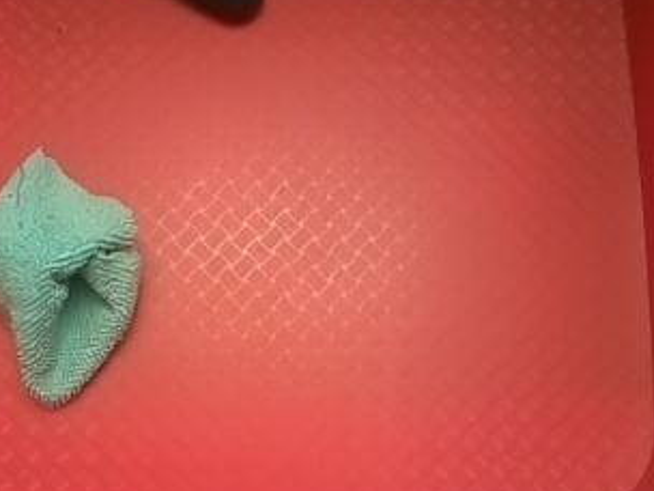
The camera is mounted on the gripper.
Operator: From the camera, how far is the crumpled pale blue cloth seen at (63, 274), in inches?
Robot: 10 in
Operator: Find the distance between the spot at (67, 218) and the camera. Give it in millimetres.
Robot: 247 mm
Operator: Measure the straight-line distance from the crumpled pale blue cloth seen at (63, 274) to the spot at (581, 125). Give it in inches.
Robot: 9 in
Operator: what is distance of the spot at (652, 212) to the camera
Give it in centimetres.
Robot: 32 cm
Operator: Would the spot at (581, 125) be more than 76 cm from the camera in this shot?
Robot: No
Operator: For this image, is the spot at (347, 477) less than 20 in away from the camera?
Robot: Yes
